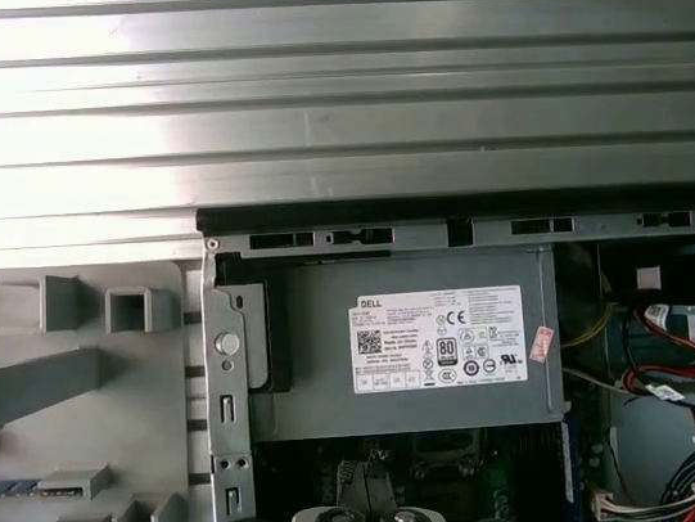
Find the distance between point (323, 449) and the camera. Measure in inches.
14.0
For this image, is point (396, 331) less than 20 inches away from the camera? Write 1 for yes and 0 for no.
1
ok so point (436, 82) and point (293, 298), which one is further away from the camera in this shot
point (436, 82)
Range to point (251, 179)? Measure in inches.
15.2
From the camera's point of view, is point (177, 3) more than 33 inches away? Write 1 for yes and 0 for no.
0
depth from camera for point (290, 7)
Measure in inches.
15.6
